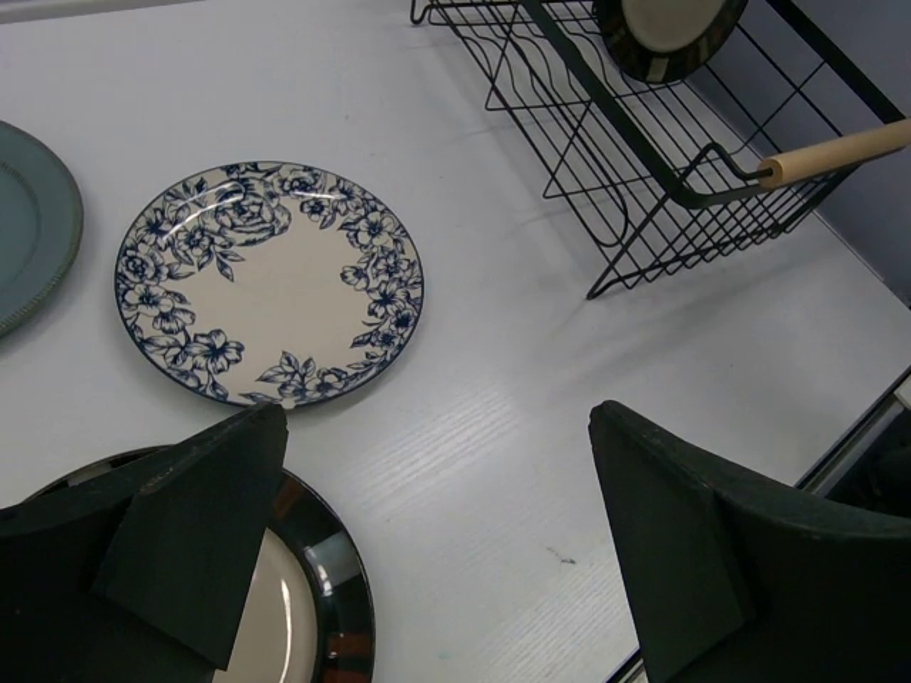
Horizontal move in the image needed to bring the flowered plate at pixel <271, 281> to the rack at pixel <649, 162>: right.
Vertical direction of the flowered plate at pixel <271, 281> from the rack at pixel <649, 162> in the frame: down
